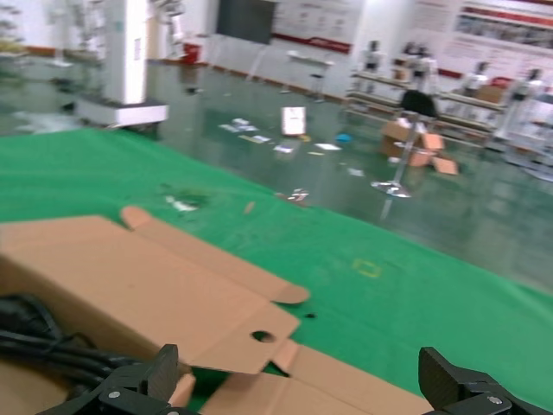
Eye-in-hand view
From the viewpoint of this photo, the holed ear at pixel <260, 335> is 1.1 ft away.
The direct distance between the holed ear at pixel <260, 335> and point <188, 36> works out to 24.0 ft.
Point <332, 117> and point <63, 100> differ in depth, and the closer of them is point <63, 100>.
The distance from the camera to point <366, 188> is 10.6 ft.
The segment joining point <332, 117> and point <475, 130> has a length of 7.4 ft.
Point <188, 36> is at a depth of 21.4 ft.
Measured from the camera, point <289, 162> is 11.2 ft away.
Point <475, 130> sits 17.4 ft from the camera.
